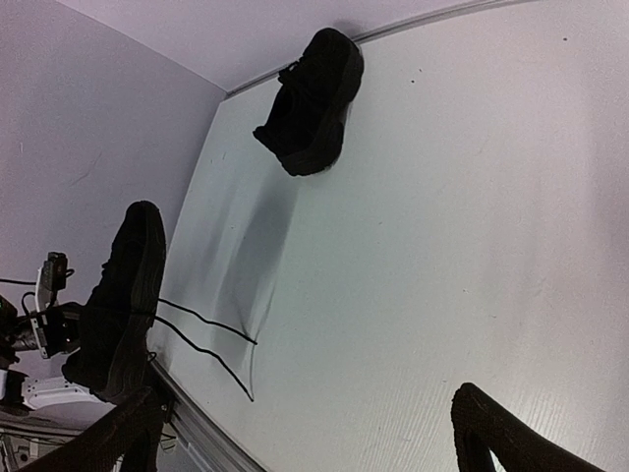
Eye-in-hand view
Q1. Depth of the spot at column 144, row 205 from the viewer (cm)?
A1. 36.9 cm

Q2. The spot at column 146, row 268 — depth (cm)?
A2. 36.5 cm

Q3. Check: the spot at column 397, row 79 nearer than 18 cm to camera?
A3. No

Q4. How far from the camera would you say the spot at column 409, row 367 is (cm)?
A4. 32.1 cm

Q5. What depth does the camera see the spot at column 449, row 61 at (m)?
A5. 0.386 m

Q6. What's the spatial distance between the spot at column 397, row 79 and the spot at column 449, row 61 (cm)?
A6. 8.4 cm

